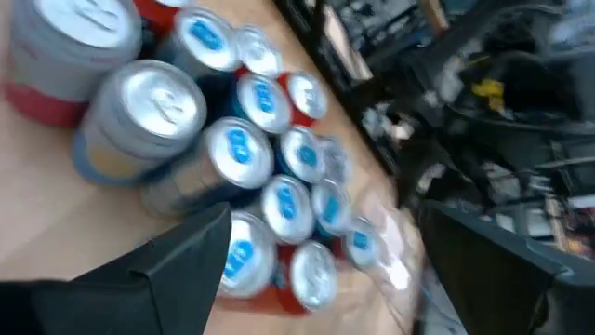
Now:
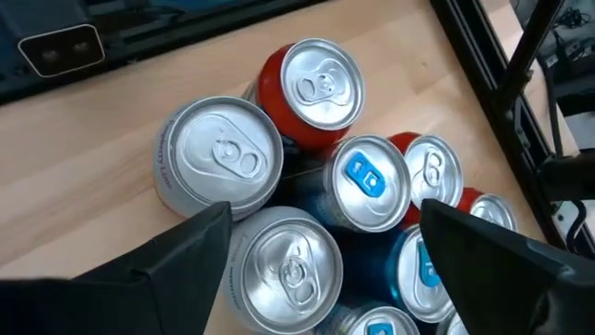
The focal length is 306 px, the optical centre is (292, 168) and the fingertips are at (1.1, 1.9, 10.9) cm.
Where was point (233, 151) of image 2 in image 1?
[92, 6]
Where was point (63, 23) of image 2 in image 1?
out of view
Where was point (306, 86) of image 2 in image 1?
out of view
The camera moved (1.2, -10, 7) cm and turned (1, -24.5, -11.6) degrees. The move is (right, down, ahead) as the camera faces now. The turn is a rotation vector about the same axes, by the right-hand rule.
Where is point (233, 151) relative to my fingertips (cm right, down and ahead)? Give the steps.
In image 1: (92, 6)
Lens distortion: small
Without the rotation = (92, 6) rotated by (-1, 24.5, 11.6) degrees = (275, 15)
Parallax in y = 15 - 151 = -136 px
Pixels from centre = 15 - 168 = -153 px
Depth = (focal length * move down - pixels from centre * move ahead) / parallax = (306 * (-10) - (-153) * 7) / (-136) = (-3060 - (-1071)) / (-136) = -1989 / (-136) = 14.6 cm
Right of the camera = (x - centre x) * depth / focal length = (233 - 292) * 14.6 / 306 = -2.8 cm
Down from the camera = (y - centre y) * depth / focal length = (151 - 168) * 14.6 / 306 = -0.8 cm
From the fingertips = (right, down, depth) - fingertips = (-2.8, -0.8, 14.6) - (1.1, 1.9, 10.9) = (-3.9, -2.7, 3.7) cm
Between the fingers? no
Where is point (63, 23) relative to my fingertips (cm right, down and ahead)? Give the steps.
In image 1: out of view, so can't triangulate
Depth: about 17.1 cm
Right of the camera: about -13.0 cm
Down from the camera: about -8.2 cm
From the fingertips = (right, down, depth) - fingertips = (-13.0, -8.2, 17.1) - (1.1, 1.9, 10.9) = (-14.1, -10.1, 6.2) cm
Between the fingers? no
